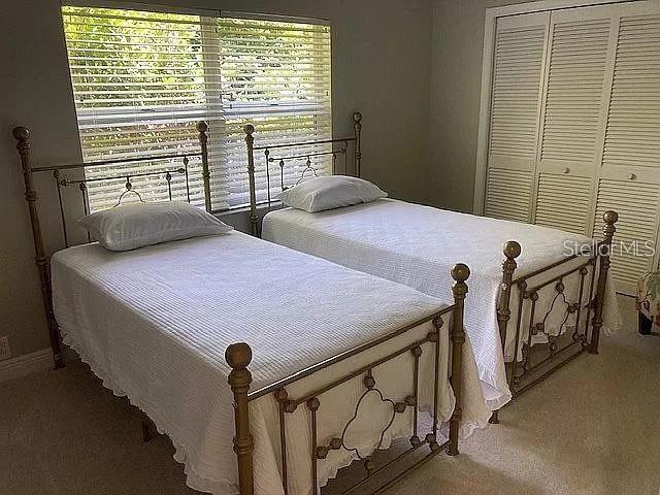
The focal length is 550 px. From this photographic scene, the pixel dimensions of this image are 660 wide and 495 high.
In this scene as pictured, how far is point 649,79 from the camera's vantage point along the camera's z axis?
10.9 feet

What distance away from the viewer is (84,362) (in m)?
2.69

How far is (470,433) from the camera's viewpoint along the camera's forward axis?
2168 millimetres

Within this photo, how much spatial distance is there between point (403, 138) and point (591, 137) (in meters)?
1.36

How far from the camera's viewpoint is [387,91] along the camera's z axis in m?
4.12

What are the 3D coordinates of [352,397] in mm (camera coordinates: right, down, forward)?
(69, 470, 1719)

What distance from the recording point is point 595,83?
3.55 metres

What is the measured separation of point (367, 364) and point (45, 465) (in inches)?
54.4

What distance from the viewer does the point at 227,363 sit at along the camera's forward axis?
1.44 m

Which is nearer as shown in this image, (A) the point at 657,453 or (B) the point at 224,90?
(A) the point at 657,453

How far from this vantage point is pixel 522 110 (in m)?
3.96

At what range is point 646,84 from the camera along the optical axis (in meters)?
3.35

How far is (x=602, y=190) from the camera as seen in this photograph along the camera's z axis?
3.66 meters

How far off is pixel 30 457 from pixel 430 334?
1.66 metres

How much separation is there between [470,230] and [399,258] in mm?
565

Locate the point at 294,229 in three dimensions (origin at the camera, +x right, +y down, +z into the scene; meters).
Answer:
(-0.21, -0.11, 3.26)

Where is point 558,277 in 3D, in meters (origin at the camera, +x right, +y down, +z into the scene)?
(1.05, 0.14, 2.53)

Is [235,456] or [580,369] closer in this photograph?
[235,456]

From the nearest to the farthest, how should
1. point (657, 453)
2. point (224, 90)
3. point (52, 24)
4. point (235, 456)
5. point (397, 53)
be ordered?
1. point (235, 456)
2. point (657, 453)
3. point (52, 24)
4. point (224, 90)
5. point (397, 53)

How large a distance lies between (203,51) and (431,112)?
2085 mm

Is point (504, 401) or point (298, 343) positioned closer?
point (298, 343)

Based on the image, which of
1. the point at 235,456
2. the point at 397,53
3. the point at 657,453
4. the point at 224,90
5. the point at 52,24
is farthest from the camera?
the point at 397,53

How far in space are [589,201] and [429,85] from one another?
1.56 meters
